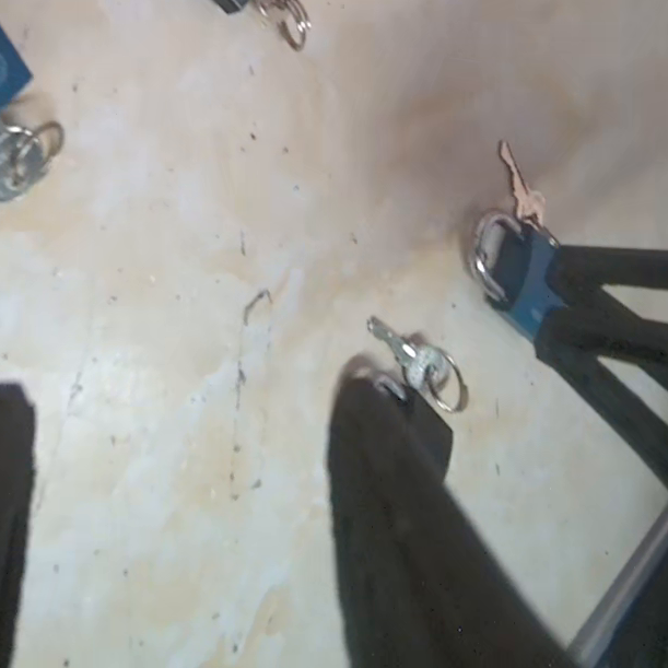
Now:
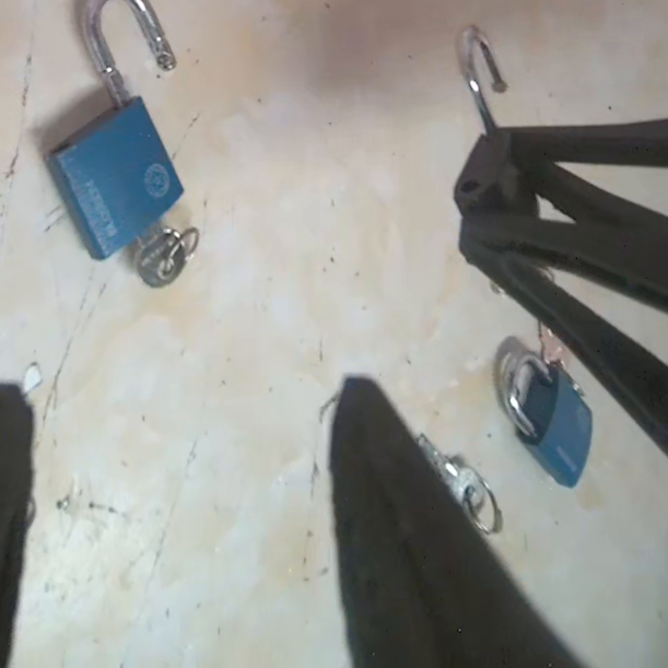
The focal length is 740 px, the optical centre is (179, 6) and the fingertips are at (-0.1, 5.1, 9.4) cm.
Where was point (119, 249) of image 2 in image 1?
out of view
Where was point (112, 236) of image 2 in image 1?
out of view
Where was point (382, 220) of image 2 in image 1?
[315, 82]
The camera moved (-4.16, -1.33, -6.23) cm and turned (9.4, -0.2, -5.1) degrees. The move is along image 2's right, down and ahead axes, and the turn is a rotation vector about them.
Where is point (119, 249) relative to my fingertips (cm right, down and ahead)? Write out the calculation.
Match in image 1: out of view, so can't triangulate
Depth by eye: about 22.9 cm
Right of the camera: about -1.9 cm
Down from the camera: about 7.1 cm
From the fingertips = (right, down, depth) - fingertips = (-1.9, 7.1, 22.9) - (-0.1, 5.1, 9.4) = (-1.8, 2.0, 13.5) cm
Would closing now pinch that exact spot? no
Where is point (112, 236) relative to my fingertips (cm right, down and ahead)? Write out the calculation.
Match in image 1: out of view, so can't triangulate
Depth by eye: about 22.8 cm
Right of the camera: about -2.1 cm
Down from the camera: about 6.6 cm
From the fingertips = (right, down, depth) - fingertips = (-2.1, 6.6, 22.8) - (-0.1, 5.1, 9.4) = (-2.0, 1.5, 13.4) cm
Would closing now pinch that exact spot? no
